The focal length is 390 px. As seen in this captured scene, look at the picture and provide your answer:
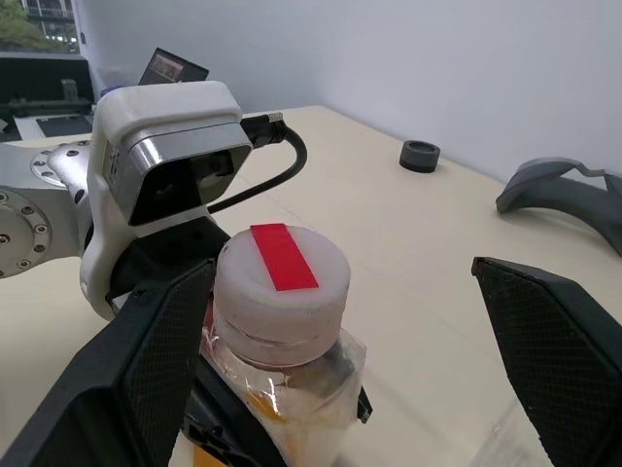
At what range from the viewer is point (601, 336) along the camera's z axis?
0.206 feet

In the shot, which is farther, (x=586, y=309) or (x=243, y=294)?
(x=243, y=294)

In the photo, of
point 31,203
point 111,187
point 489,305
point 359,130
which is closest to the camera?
point 489,305

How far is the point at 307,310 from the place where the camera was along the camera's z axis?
0.332ft

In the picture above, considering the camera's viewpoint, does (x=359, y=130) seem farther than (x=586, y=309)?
Yes

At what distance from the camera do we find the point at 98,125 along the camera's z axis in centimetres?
12.0

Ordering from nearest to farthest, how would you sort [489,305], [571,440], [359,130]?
[571,440], [489,305], [359,130]

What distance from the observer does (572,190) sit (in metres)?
0.503

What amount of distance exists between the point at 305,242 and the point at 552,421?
0.078 metres

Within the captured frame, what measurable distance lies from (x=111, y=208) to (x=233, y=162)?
49 millimetres

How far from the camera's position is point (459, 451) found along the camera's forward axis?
247mm

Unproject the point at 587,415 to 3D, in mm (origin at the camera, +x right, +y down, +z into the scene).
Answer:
(47, 30, 62)

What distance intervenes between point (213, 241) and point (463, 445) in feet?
0.712

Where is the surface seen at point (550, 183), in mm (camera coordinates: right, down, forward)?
(337, -68, 514)

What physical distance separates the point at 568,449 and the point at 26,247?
0.235 meters

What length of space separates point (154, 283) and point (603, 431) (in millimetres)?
82

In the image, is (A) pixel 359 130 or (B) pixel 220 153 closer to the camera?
(B) pixel 220 153

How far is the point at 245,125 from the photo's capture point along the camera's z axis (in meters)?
0.151

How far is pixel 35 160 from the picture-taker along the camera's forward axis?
0.660 feet

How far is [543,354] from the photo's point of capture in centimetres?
7.3

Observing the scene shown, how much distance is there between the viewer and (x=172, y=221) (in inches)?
6.49

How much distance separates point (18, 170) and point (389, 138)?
27.85 inches

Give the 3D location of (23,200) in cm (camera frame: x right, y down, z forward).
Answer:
(-13.6, -1.6, 18.4)
